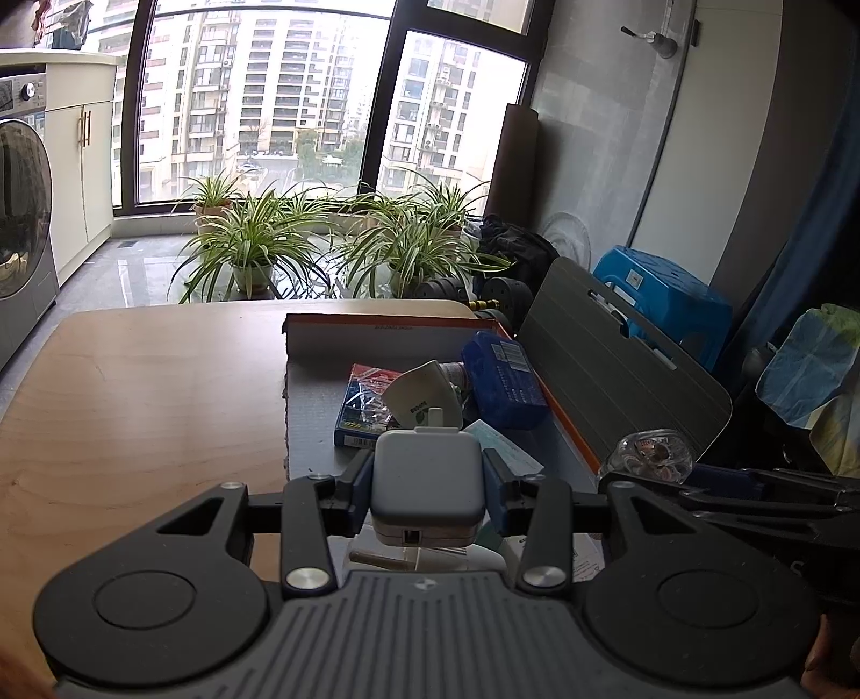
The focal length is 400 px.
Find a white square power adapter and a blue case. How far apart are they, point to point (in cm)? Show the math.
White square power adapter: pixel (428, 476), depth ≈ 11.7 cm
Blue case: pixel (506, 386), depth ≈ 33.0 cm
Gap in the image plane ≈ 6.8 cm
Depth gap = 33.0 - 11.7 = 21.3 cm
Total distance = sqrt(gap in the image plane^2 + depth gap^2) = sqrt(6.8^2 + 21.3^2) = 22.4 cm
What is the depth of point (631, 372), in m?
0.72
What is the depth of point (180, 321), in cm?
40.4
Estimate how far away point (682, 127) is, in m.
0.85
